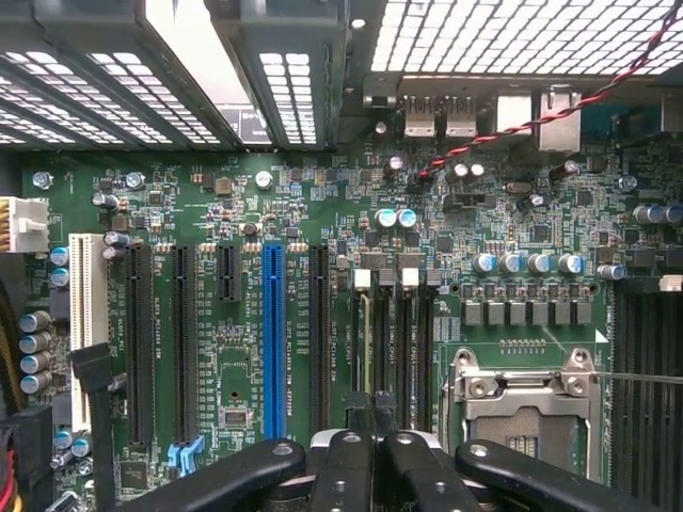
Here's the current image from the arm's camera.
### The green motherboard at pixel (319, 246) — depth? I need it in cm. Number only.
18.6

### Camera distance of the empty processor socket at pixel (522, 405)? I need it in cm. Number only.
19.4

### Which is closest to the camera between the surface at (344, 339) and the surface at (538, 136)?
surface at (538, 136)

